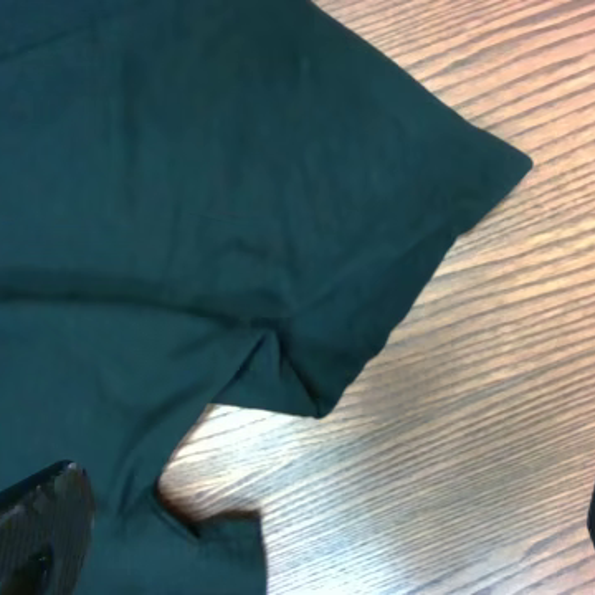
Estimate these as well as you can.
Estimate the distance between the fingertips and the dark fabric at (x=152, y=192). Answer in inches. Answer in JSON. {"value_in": 10.3}
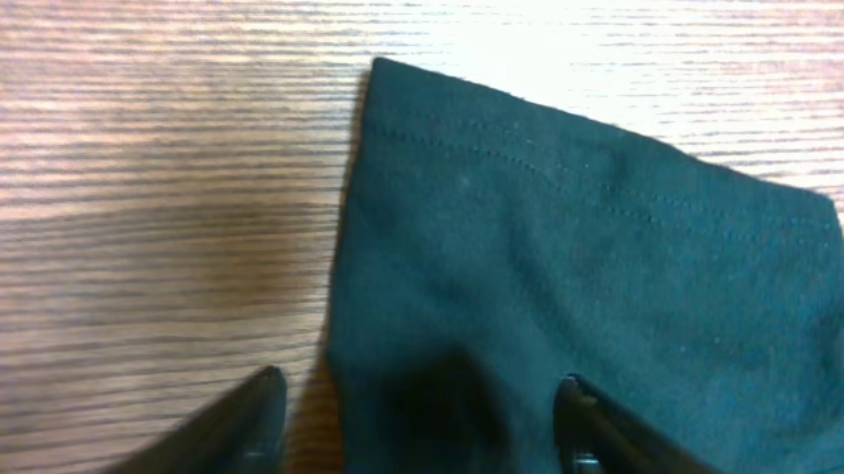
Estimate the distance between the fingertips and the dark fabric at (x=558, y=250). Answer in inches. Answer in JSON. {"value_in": 2.6}
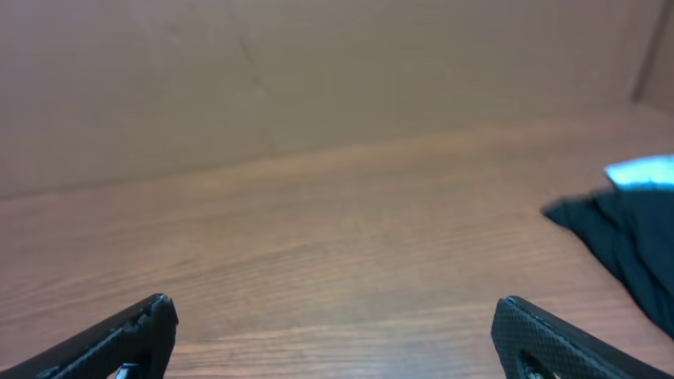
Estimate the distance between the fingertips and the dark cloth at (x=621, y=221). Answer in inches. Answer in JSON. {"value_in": 15.8}
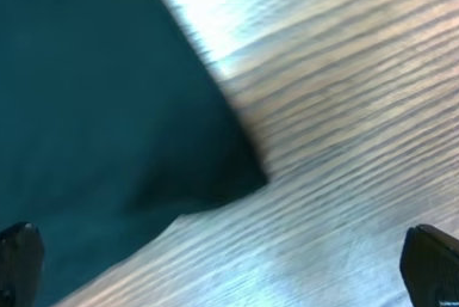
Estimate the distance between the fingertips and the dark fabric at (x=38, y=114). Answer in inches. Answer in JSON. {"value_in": 6.2}
